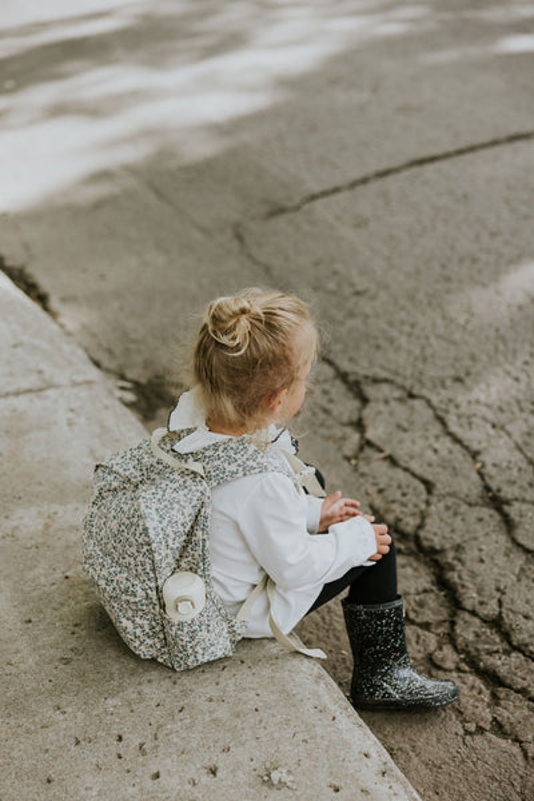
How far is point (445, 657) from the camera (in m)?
2.15
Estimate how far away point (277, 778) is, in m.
1.55
